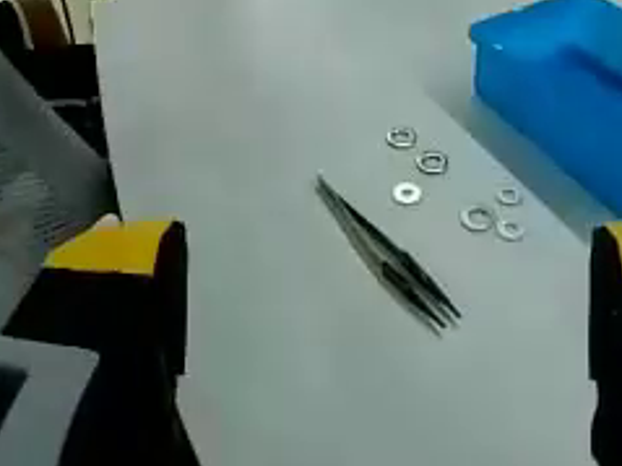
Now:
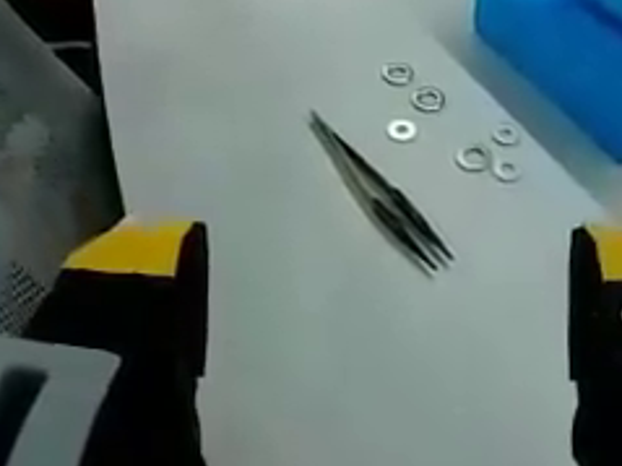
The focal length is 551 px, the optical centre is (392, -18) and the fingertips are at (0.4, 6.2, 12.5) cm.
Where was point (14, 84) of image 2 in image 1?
[14, 141]
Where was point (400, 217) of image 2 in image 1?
[408, 278]
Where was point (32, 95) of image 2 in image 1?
[32, 151]
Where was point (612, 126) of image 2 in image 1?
[613, 182]
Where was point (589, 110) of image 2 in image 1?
[590, 168]
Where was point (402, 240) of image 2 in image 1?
[410, 300]
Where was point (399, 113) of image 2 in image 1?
[404, 176]
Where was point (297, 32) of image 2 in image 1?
[300, 95]
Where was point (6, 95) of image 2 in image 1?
[6, 151]
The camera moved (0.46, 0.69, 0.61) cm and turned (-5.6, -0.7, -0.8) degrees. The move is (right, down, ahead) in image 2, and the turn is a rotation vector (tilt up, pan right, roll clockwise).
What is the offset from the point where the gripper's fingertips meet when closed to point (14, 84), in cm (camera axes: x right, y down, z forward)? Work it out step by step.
In image 1: (14, 141)
Lens distortion: too large to triangulate
Depth by eye ≈ 25.3 cm
Right of the camera ≈ -21.3 cm
Down from the camera ≈ 5.7 cm
Offset = (right, down, depth) − fingertips = (-21.3, 5.7, 25.3) − (0.4, 6.2, 12.5) = (-21.7, -0.5, 12.8) cm
Between the fingers? no
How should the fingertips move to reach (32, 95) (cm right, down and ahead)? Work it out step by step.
In image 1: (32, 151)
Lens distortion: too large to triangulate
Depth by eye ≈ 26.5 cm
Right of the camera ≈ -20.8 cm
Down from the camera ≈ 6.5 cm
Offset = (right, down, depth) − fingertips = (-20.8, 6.5, 26.5) − (0.4, 6.2, 12.5) = (-21.2, 0.3, 14.0) cm
Between the fingers? no
